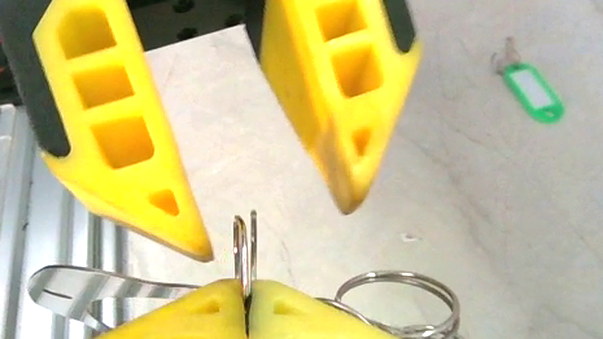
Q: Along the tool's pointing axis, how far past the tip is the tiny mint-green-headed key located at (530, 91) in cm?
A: 23.9 centimeters
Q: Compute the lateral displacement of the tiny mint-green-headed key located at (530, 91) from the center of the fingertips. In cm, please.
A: Right: 18.9 centimeters
